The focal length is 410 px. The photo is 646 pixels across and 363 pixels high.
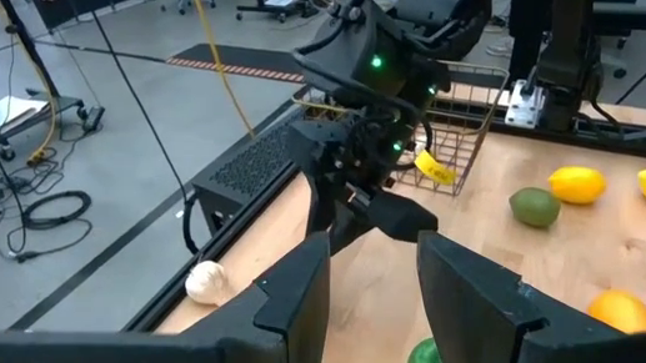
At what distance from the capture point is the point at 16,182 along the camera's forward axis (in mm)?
2269

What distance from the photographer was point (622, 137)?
0.618 m

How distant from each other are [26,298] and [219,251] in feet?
5.015

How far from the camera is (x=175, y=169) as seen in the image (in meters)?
2.234

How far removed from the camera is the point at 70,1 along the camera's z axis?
4.336 meters

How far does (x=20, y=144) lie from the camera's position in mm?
2625

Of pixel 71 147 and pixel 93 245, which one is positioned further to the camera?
pixel 71 147

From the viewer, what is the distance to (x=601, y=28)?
3.414ft

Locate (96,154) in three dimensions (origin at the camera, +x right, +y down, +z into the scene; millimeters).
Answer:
(-1352, -164, 2461)

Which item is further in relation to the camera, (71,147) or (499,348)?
(71,147)

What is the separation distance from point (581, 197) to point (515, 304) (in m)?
0.561

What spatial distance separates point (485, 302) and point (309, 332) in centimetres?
3.2

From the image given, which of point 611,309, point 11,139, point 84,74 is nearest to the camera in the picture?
point 611,309

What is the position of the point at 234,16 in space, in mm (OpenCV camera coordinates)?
(-978, -1827, 4528)

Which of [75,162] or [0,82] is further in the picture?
[0,82]

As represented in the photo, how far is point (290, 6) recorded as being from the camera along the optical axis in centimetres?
425.9

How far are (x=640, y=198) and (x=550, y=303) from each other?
0.624 metres

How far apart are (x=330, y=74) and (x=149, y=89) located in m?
3.209

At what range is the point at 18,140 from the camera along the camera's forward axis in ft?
8.774

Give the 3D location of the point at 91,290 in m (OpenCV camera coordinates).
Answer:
(-0.906, 0.428, 1.605)

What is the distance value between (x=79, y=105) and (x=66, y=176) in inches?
28.32

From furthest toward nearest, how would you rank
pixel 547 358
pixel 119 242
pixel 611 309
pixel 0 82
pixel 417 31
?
pixel 0 82 > pixel 119 242 > pixel 611 309 > pixel 417 31 > pixel 547 358

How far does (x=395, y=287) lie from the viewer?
464 millimetres
